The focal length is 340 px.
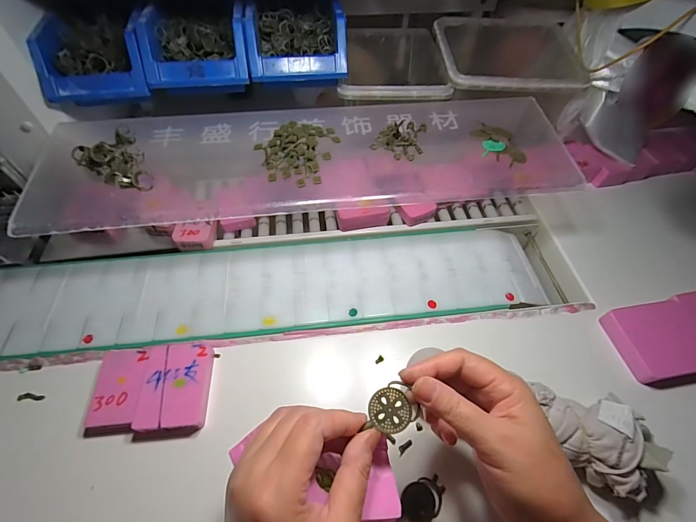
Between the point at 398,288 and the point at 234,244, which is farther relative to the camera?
the point at 234,244

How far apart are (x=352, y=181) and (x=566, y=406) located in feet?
1.191

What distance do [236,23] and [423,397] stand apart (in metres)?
0.460

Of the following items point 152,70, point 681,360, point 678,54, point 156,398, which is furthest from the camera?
point 678,54

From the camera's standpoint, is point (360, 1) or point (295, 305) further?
point (360, 1)

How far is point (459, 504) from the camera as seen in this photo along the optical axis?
29.9cm

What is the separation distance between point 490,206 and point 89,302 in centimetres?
53.6

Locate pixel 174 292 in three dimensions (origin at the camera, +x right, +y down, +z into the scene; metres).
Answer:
(-0.203, 0.037, 0.401)

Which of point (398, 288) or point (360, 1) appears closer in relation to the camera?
point (398, 288)

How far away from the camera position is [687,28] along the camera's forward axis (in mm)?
398

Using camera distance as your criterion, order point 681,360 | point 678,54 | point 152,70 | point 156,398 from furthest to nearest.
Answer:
point 678,54 > point 152,70 > point 681,360 > point 156,398

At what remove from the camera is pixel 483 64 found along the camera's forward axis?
623mm

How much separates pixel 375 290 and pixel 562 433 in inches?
8.70

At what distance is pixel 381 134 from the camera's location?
416mm

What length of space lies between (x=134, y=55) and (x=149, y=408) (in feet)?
1.329

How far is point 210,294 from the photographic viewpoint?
0.401m

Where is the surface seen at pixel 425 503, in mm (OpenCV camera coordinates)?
(67, 209, 295)

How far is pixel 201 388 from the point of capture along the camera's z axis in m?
0.334

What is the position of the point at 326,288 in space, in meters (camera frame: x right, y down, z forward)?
(-0.026, 0.033, 0.411)

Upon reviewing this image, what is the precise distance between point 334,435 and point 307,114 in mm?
382

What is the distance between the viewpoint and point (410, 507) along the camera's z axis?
29.4 centimetres

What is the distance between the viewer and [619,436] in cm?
27.9

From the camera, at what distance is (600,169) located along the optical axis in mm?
525
